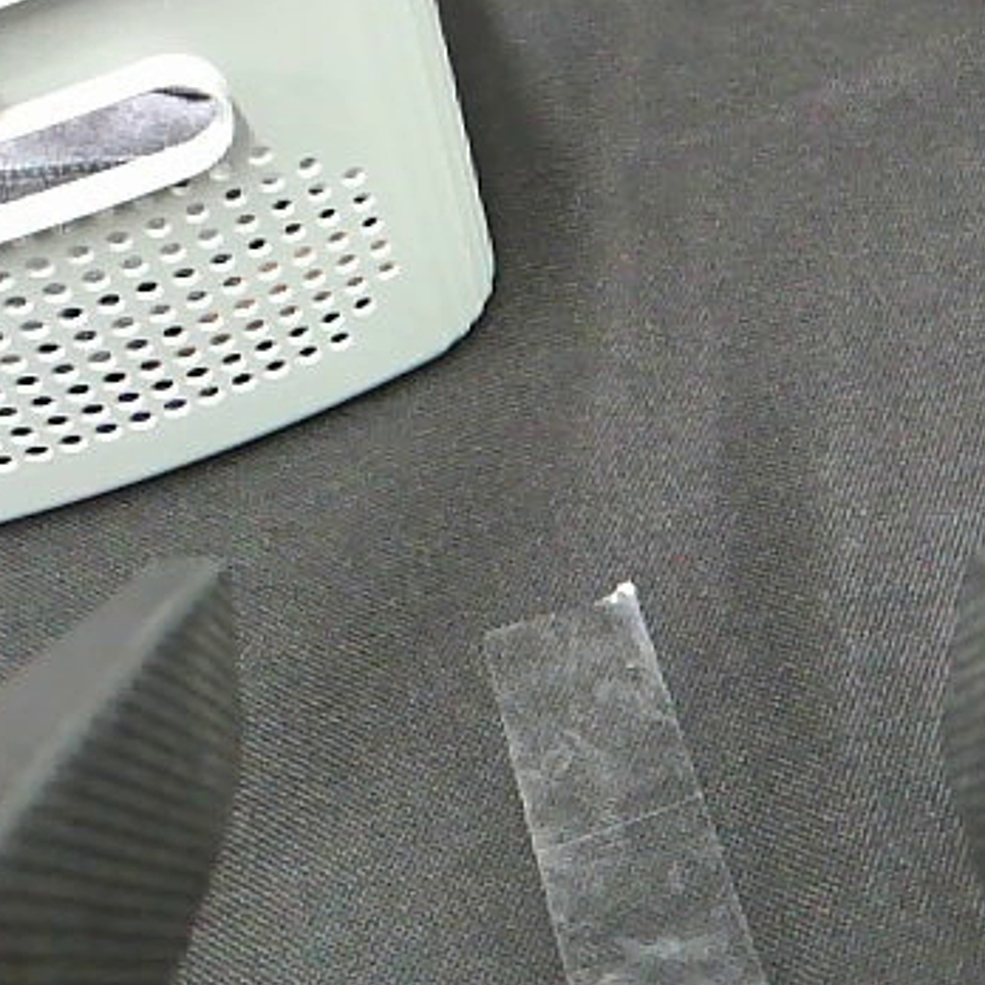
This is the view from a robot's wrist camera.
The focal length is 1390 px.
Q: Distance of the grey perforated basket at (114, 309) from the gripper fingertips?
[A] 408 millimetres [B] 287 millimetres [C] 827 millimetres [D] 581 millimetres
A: [B]
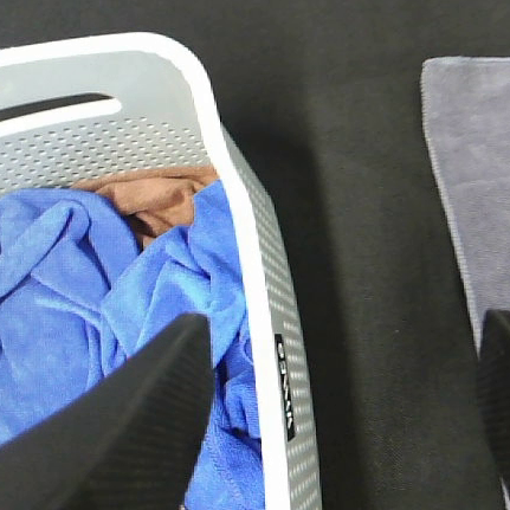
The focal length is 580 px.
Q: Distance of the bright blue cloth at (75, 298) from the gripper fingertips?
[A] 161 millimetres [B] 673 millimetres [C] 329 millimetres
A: [C]
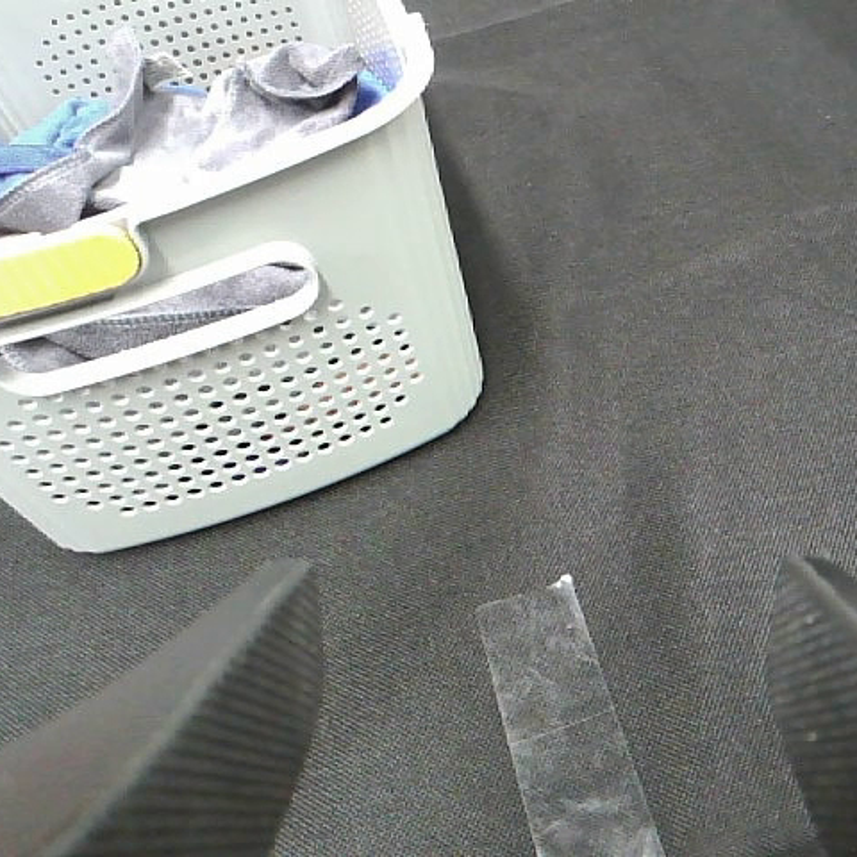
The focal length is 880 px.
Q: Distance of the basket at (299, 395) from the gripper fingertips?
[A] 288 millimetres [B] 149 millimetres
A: [A]
